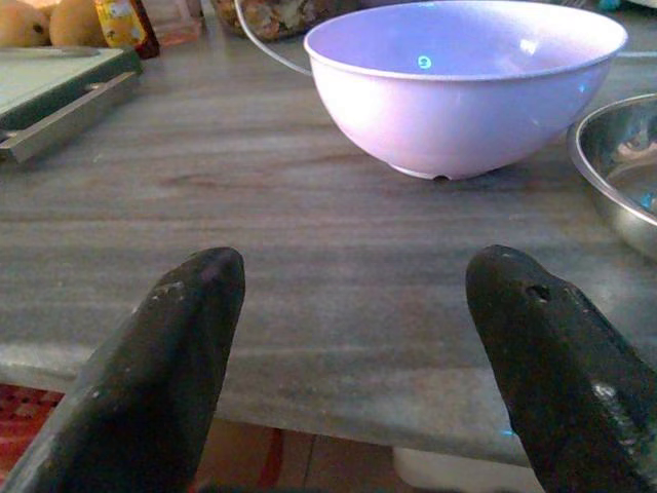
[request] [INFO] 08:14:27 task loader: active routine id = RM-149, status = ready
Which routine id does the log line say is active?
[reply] The active routine id is RM-149.
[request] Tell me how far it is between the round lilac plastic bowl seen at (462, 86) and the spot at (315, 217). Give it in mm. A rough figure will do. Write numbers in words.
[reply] Eighty-three millimetres.
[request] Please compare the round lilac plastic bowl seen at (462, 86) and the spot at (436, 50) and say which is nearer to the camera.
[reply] The round lilac plastic bowl seen at (462, 86).
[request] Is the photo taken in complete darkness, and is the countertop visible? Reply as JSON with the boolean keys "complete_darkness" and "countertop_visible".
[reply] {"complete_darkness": false, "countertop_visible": true}
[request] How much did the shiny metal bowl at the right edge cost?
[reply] I can't tell from the photo what the metal bowl cost.
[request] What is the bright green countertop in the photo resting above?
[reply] The countertop is grey, not green.
